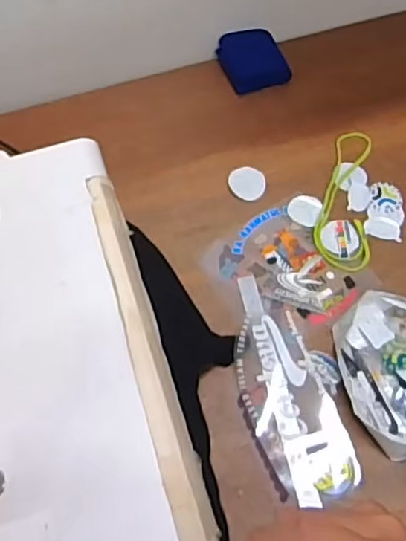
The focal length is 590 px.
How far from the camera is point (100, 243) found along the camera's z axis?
707 mm

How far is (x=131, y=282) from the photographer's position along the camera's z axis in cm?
70.0

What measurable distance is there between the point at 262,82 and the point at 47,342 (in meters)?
0.611

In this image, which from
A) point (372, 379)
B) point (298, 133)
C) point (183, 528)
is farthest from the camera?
point (298, 133)

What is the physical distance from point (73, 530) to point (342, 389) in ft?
1.219

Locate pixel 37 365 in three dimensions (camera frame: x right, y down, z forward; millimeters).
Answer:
(-178, 97, 653)

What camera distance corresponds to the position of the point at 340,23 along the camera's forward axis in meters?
1.064

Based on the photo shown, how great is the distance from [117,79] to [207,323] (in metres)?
0.510

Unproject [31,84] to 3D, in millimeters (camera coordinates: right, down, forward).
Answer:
(-309, -337, 1016)

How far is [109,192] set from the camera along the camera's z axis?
74.9 cm

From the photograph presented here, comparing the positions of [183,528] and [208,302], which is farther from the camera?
[208,302]

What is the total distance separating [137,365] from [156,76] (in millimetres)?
629

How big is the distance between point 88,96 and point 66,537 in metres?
0.745

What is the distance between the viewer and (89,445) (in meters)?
0.626

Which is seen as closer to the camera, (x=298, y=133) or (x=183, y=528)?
(x=183, y=528)

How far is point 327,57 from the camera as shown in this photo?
3.476 feet

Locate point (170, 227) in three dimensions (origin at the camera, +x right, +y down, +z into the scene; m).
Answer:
(-0.050, -0.071, 0.913)

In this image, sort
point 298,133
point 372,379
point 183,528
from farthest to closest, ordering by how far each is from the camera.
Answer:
1. point 298,133
2. point 372,379
3. point 183,528

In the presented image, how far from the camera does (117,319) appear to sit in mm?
672

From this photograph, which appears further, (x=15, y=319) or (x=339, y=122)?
(x=339, y=122)

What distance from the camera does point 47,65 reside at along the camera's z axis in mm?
999

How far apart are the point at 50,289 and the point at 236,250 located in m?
0.316

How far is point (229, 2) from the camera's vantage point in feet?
3.292
